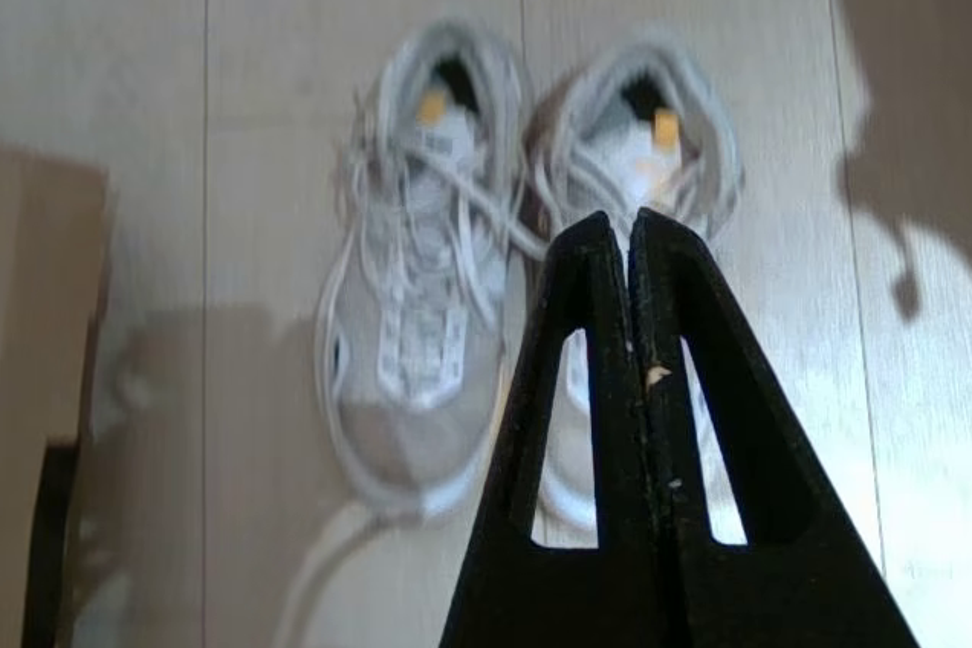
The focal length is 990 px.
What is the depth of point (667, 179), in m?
0.525
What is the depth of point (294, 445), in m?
0.599
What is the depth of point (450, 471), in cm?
54.8
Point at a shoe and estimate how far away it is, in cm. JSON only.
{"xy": [411, 298], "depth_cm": 54.8}
